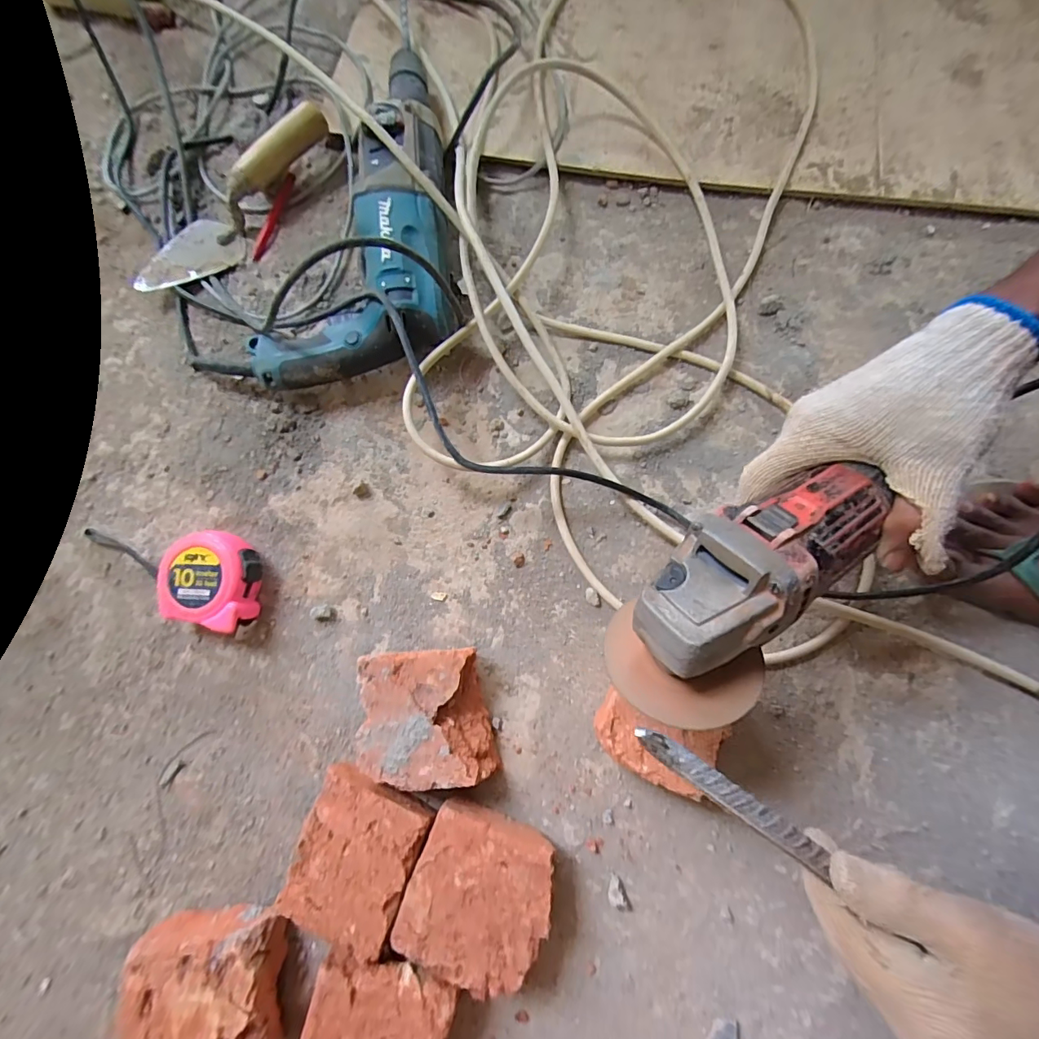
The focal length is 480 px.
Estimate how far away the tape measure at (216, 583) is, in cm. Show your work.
Edges: (156, 582), (262, 582)
Real size ≈ 10.0 cm
Size in the image = 262 - 156 = 106 px
Depth = focal length * real size / size in the image = 480 * 10.0 / 106 = 45.3 cm
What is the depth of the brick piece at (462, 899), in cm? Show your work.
Edges: (515, 820), (447, 982)
Real size ≈ 14.0 cm
Size in the image = sqrt((515 - 447)^2 + (982 - 820)^2) = 176 px
Depth = focal length * real size / size in the image = 480 * 14.0 / 176 = 38.2 cm
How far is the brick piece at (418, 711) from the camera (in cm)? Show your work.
Edges: (354, 743), (497, 743)
Real size ≈ 12.4 cm
Size in the image = 497 - 354 = 143 px
Depth = focal length * real size / size in the image = 480 * 12.4 / 143 = 41.6 cm
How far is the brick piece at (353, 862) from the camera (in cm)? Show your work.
Edges: (385, 786), (326, 942)
Real size ≈ 13.7 cm
Size in the image = sqrt((385 - 326)^2 + (942 - 786)^2) = 167 px
Depth = focal length * real size / size in the image = 480 * 13.7 / 167 = 39.4 cm
